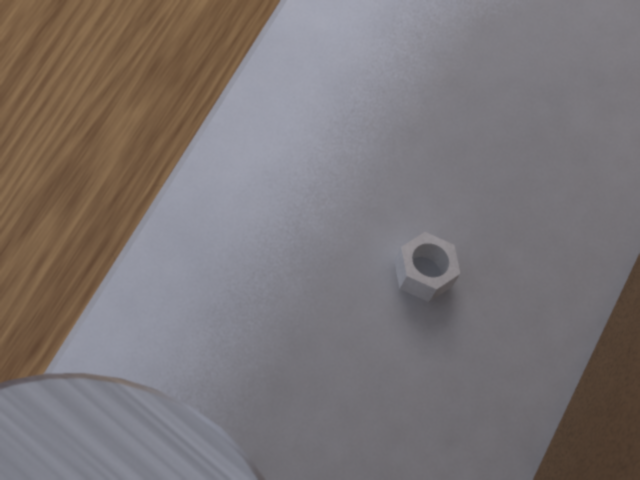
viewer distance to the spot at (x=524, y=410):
506 millimeters
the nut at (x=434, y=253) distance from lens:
520 millimeters
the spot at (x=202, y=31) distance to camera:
1285 millimeters
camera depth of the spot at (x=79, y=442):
324 millimeters
